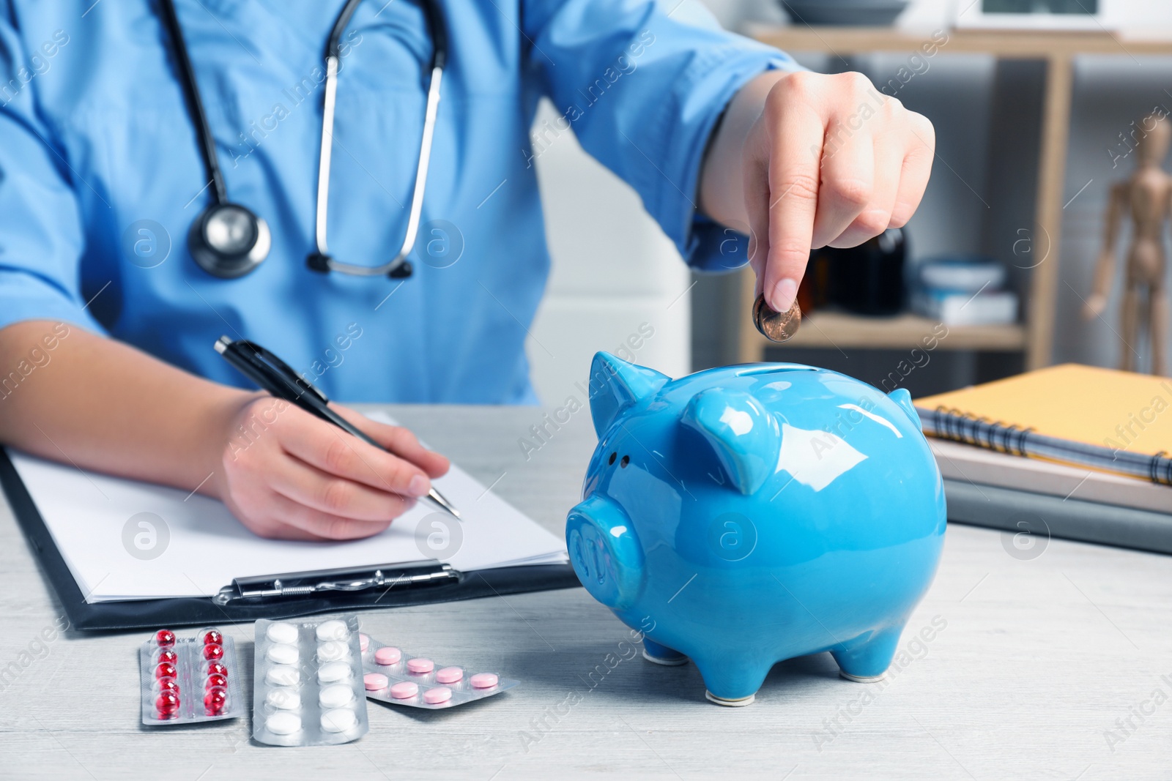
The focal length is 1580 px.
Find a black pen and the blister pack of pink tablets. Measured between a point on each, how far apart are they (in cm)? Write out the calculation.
Black pen: at (296, 390), depth ≈ 77.3 cm
Blister pack of pink tablets: at (422, 678), depth ≈ 62.1 cm
Offset across the image ≈ 13.7 cm
Depth offset = 77.3 - 62.1 = 15.2 cm
Distance = √(offset across the image² + depth offset²) = √(13.7² + 15.2²) = 20.5 cm
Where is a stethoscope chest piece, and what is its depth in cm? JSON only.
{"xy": [228, 240], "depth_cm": 101.1}
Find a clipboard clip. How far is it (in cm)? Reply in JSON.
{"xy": [337, 580], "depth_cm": 69.5}
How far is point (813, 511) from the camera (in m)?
0.587
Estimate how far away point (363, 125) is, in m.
1.078
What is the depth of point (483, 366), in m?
1.174
